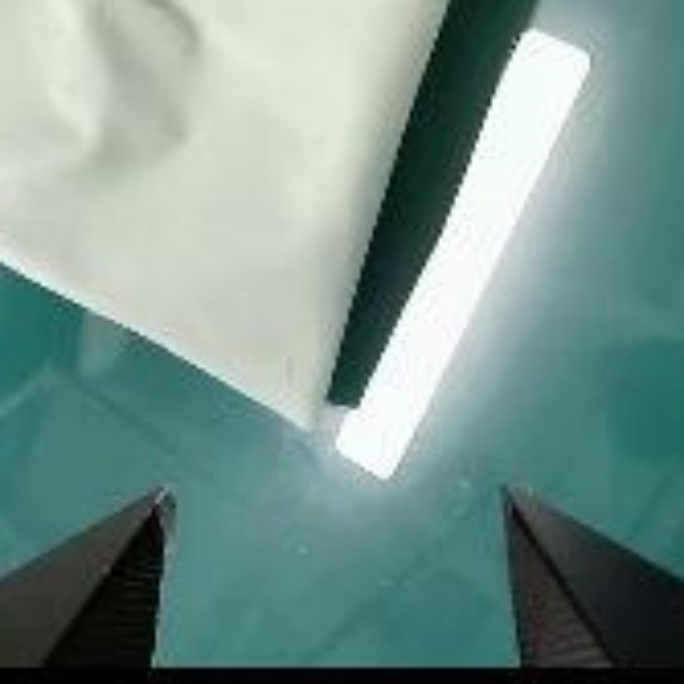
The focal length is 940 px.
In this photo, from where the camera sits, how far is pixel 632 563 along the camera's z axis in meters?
0.137

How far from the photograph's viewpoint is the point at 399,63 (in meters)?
0.255

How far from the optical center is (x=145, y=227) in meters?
0.289

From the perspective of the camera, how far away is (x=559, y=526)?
0.498 ft

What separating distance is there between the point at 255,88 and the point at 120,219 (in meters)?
0.059

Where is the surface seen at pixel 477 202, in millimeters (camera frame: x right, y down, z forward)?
(39, -41, 280)

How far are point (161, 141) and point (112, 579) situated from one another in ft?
0.592

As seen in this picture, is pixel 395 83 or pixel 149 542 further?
pixel 395 83

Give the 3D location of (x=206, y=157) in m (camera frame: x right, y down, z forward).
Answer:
(-0.041, -0.055, 0.281)

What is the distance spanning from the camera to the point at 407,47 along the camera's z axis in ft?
0.833

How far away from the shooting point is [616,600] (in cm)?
12.6

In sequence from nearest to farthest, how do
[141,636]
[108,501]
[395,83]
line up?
1. [141,636]
2. [395,83]
3. [108,501]

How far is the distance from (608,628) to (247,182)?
186 mm

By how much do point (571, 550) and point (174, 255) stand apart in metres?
0.179

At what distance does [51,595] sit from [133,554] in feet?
0.077

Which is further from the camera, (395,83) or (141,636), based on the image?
(395,83)

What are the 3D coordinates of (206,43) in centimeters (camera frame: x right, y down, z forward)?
(-4.0, -8.8, 27.8)

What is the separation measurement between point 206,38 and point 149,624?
184 millimetres

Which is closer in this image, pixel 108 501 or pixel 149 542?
pixel 149 542

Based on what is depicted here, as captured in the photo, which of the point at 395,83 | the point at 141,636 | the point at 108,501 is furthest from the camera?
the point at 108,501

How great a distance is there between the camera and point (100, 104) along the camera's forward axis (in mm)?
283

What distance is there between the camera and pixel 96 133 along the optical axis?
28.5 cm

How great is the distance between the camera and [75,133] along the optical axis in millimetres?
287
